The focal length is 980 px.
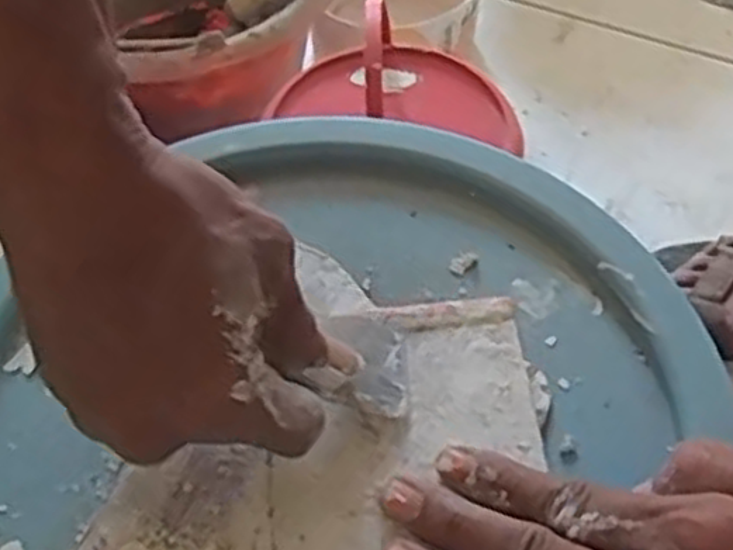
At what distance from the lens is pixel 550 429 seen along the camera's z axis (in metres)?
0.364

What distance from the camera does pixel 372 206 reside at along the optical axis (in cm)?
42.5

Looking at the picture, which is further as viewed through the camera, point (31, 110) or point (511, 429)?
point (511, 429)

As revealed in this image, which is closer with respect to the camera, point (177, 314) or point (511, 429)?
point (177, 314)

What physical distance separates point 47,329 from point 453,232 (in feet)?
0.603

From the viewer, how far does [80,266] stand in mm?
281

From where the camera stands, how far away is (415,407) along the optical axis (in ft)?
1.202

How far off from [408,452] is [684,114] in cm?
70.4

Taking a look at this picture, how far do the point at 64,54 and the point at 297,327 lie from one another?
0.117 metres

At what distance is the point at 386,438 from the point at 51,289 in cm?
13.7

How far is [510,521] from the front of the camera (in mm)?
327

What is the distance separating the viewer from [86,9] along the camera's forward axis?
0.278 metres

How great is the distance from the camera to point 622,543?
1.024ft

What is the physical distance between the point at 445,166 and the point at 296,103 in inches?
11.84

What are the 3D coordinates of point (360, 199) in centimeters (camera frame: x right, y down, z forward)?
(-0.3, -3.3, 42.6)

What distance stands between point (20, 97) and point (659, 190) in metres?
0.726

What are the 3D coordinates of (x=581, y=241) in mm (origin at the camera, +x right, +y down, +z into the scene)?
(88, -14, 407)

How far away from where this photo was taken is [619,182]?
0.908m

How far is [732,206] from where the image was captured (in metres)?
0.885

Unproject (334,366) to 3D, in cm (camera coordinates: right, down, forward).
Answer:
(-1.2, 3.2, 34.6)
